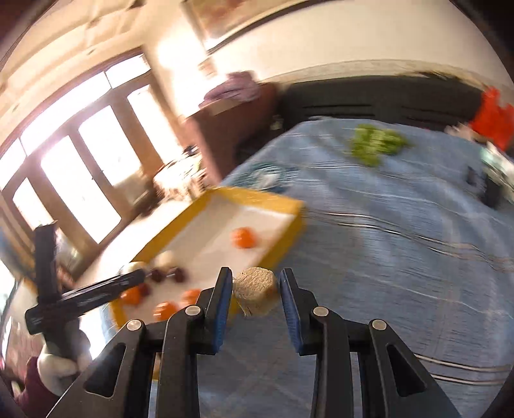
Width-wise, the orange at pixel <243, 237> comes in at 4 centimetres.
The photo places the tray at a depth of 37 centimetres.
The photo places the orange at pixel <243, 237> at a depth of 29 centimetres.
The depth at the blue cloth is 20 centimetres.
